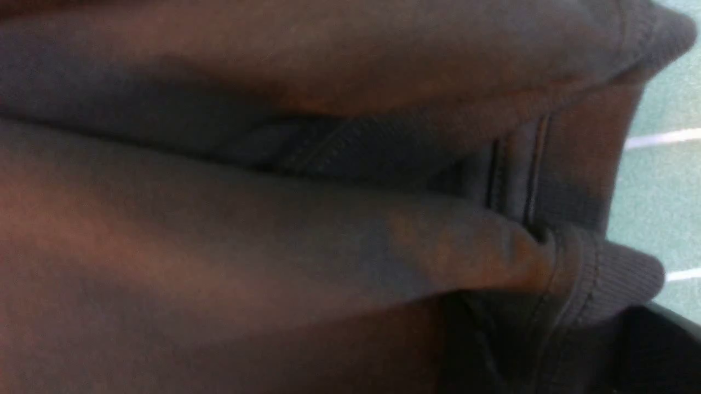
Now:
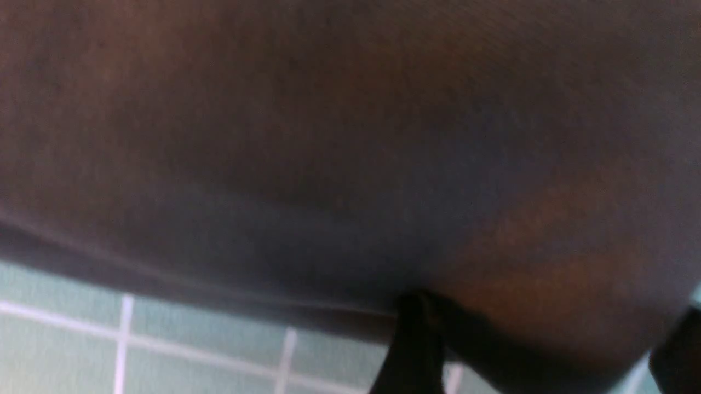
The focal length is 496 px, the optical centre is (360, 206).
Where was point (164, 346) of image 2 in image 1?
out of view
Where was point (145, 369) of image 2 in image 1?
out of view
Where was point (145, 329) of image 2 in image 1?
out of view
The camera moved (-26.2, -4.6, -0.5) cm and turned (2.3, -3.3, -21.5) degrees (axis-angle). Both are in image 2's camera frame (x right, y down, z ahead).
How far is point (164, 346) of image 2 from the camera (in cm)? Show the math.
In image 1: out of view, so can't triangulate
Depth ≈ 14.1 cm
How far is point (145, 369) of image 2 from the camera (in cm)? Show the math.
In image 1: out of view, so can't triangulate
Depth ≈ 14.4 cm
